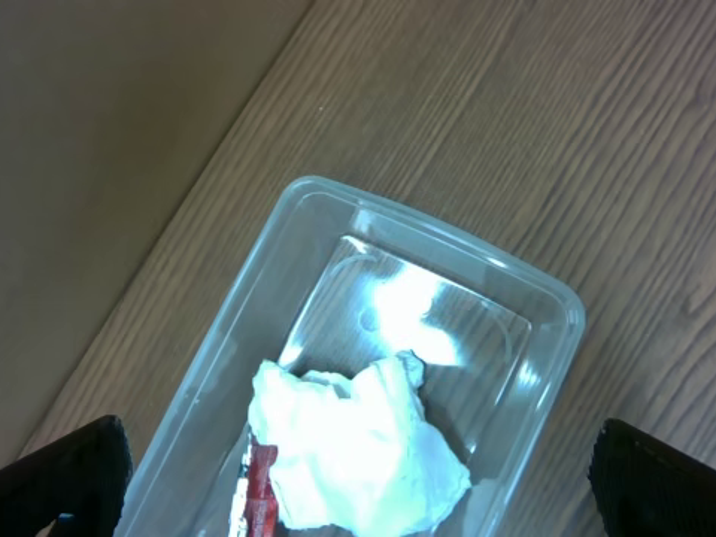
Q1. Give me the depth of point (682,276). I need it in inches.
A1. 12.9 inches

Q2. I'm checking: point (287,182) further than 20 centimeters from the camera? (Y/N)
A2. Y

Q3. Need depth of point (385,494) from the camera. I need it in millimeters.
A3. 309 millimeters

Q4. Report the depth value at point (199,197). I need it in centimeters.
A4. 42.0 centimeters

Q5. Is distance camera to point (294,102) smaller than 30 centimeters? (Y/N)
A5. N

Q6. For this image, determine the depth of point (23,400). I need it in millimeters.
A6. 387 millimeters

